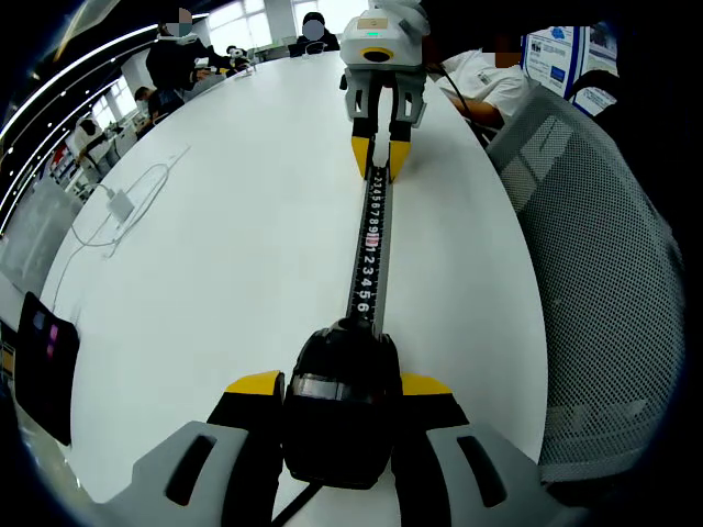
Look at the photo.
(1) How far is the blade at pixel (371, 242) from me, looking through this camera, in centimeters?
Solution: 20.5 centimetres.
(2) Find the depth of the black tape measure case at pixel (342, 407). In centimeters, please.
Solution: 7.4 centimetres.
(3) distance from camera to point (347, 247), in centimeters?
Solution: 20.7 centimetres.
(4) Which of point (260, 183) and point (344, 306) is at the front, depth-wise?
Solution: Point (344, 306).
(5) Give an estimate of the distance between the blade at pixel (371, 242) and the black tape measure case at pixel (342, 407). In centimeters, please.
Solution: 15.3 centimetres.
(6) What's the z-distance of point (342, 219) from the camera, in centimeters?
Solution: 22.5 centimetres.
(7) I need the actual distance from point (260, 183) to point (275, 315), not the on-screen one. In centimeters, please.
Solution: 17.9 centimetres.
(8) What is the distance between the camera and point (275, 315), in centimeters?
Solution: 17.8 centimetres.
